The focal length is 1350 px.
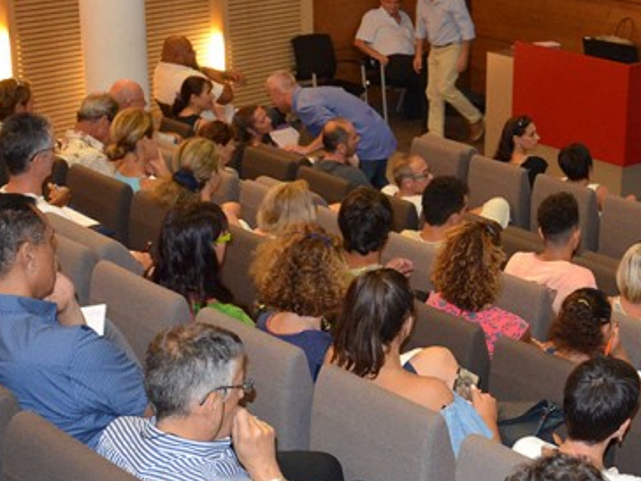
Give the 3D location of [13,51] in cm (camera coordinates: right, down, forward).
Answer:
(-251, -155, 1134)

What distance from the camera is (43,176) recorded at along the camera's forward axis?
6457 mm

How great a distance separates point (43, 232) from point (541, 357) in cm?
180

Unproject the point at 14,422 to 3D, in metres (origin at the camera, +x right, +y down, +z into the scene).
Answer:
(-0.80, 0.48, 3.67)

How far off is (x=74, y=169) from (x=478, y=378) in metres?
3.37

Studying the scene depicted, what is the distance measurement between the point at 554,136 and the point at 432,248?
17.4 feet

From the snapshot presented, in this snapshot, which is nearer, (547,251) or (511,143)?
(547,251)

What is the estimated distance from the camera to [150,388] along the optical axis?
11.8 ft

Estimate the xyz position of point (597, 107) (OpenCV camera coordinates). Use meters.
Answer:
(2.24, -1.07, 10.77)

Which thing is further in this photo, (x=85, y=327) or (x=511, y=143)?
(x=511, y=143)

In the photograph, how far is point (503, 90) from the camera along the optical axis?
38.9 feet

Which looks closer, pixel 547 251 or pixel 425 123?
pixel 547 251

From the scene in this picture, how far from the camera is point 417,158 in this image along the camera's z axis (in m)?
7.92

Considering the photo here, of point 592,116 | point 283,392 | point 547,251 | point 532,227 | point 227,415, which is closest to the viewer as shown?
point 227,415

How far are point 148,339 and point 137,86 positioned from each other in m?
4.67

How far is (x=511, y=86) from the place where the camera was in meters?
11.7

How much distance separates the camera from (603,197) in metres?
8.14

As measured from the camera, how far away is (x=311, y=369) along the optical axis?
488 centimetres

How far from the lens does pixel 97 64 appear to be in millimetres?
10350

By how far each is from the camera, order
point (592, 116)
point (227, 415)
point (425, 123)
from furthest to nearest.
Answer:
point (425, 123) → point (592, 116) → point (227, 415)

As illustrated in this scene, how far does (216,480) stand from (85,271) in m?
2.11

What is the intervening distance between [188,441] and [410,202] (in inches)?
162

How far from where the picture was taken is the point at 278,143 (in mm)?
9821
